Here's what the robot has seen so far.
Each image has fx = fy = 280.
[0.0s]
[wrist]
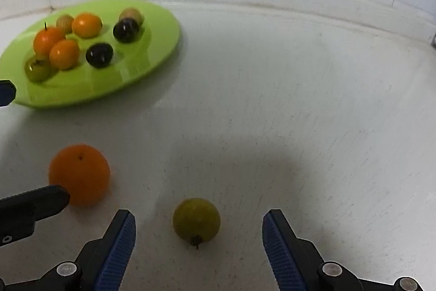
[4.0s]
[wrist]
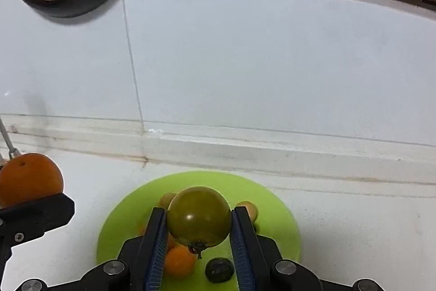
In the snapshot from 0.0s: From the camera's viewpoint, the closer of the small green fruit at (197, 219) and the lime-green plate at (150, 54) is the small green fruit.
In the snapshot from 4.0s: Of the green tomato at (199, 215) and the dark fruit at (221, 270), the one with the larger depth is the dark fruit.
